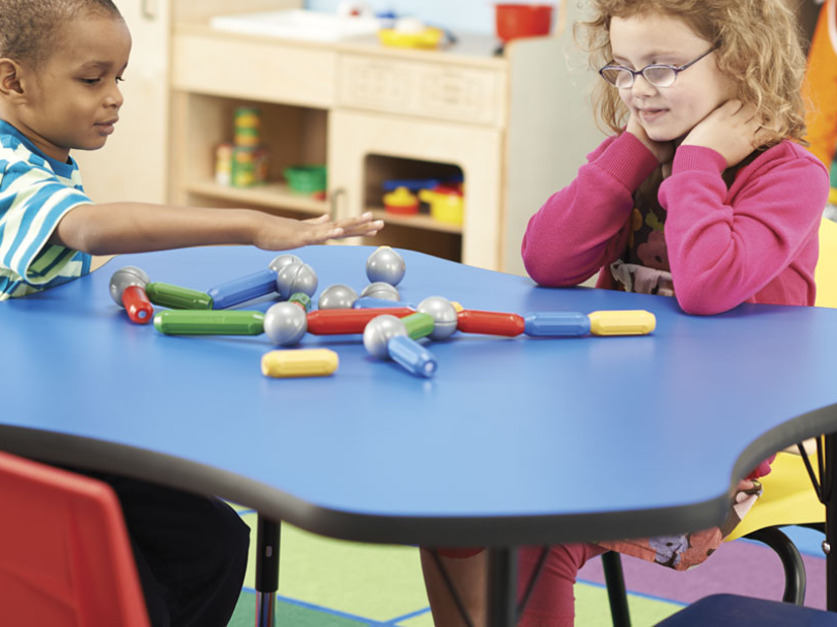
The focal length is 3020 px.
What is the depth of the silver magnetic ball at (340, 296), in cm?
276.6
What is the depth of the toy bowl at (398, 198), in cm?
524.8
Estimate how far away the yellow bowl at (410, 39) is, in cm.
509.0
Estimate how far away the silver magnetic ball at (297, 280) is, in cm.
282.3
